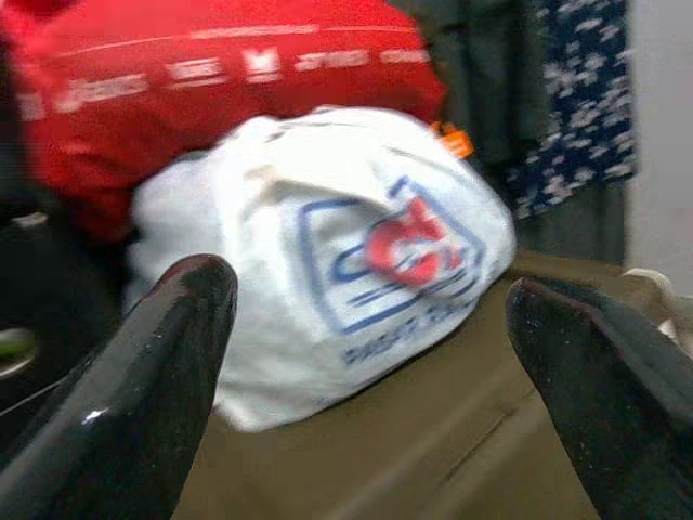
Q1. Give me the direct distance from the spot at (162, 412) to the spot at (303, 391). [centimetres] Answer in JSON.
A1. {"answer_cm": 27.2}

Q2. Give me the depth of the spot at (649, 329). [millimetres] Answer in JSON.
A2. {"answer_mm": 69}

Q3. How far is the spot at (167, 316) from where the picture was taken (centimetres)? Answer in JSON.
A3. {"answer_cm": 6.9}

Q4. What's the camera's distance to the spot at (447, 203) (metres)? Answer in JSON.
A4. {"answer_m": 0.362}

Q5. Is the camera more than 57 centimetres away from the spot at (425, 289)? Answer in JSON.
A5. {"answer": false}

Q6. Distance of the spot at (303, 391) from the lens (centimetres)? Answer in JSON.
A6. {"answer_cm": 32.5}

